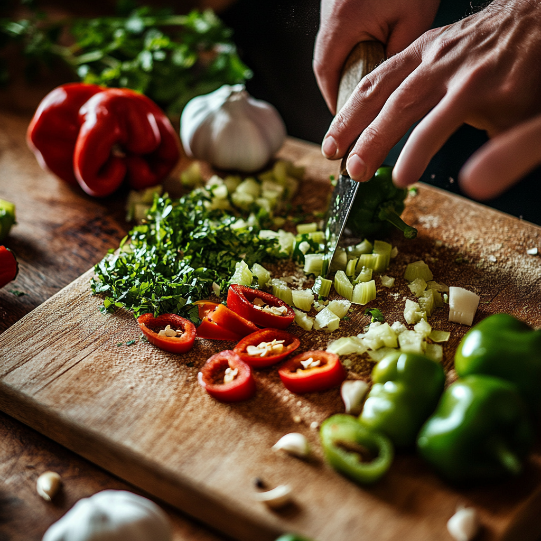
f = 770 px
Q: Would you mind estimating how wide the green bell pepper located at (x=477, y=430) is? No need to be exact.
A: 0.05 m
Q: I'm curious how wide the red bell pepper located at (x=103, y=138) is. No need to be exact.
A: 0.08 m
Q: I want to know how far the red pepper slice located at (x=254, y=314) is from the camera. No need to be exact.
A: 0.44 m
